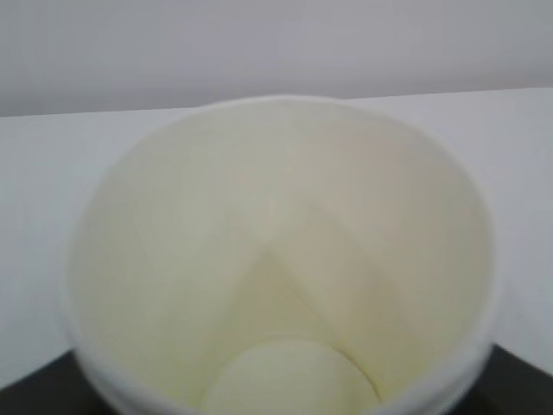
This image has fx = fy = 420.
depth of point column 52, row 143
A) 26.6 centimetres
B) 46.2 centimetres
A) 26.6 centimetres
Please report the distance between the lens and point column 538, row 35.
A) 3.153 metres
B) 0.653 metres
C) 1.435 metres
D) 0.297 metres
D) 0.297 metres
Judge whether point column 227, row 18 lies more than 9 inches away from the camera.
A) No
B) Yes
B) Yes
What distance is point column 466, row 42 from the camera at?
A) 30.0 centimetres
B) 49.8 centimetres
A) 30.0 centimetres
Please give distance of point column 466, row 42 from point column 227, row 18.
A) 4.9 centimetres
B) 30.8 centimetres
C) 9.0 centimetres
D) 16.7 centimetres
D) 16.7 centimetres
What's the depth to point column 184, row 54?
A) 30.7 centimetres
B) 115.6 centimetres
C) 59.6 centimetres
A) 30.7 centimetres
